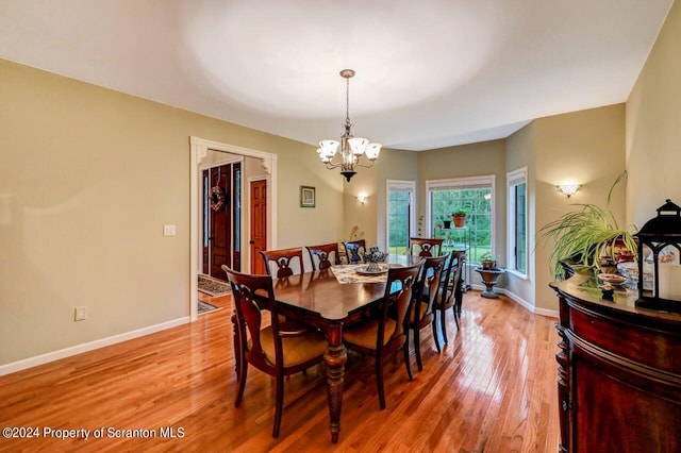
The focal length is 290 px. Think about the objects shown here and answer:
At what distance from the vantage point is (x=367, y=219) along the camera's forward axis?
5.66 meters

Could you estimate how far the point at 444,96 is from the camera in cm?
316

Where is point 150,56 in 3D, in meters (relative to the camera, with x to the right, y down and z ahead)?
(-1.59, -1.42, 2.42)

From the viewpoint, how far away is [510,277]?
4.85 m

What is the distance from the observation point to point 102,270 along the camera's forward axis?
9.76 feet

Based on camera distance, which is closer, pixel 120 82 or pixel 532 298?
pixel 120 82

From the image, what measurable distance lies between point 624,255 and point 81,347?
4.35 m

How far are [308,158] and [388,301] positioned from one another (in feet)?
12.1

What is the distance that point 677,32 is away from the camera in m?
1.84

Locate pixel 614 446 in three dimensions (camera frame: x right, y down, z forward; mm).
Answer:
(1048, 840, 1108)

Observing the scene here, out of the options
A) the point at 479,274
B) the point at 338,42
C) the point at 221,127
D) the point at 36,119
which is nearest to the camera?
the point at 338,42

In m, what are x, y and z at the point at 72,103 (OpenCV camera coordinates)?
(-2.57, -1.18, 2.78)

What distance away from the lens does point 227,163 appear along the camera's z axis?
6059mm

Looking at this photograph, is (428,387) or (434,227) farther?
(434,227)

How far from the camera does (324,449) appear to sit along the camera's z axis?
1.66 m

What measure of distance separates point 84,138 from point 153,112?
29.4 inches

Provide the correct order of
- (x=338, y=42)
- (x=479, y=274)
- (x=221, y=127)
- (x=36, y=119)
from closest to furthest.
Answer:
(x=338, y=42), (x=36, y=119), (x=221, y=127), (x=479, y=274)

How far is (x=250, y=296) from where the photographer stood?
177 centimetres

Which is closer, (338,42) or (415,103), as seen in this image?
(338,42)

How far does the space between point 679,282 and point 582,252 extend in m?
1.04

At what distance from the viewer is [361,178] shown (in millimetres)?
5676

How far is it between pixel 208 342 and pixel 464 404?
2504 mm

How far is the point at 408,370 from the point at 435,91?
2.71 m
